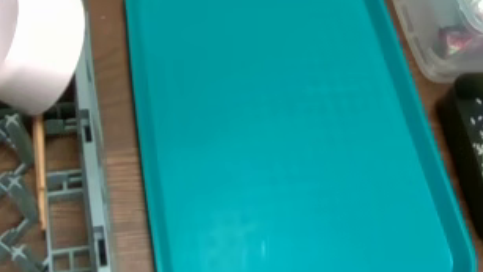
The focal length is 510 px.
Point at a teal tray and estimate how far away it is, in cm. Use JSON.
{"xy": [310, 238], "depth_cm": 48.5}
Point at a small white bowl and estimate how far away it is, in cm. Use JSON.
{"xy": [30, 22], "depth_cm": 39.3}
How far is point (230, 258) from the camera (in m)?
0.466
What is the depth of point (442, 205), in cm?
51.1
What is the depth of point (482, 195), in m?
0.501
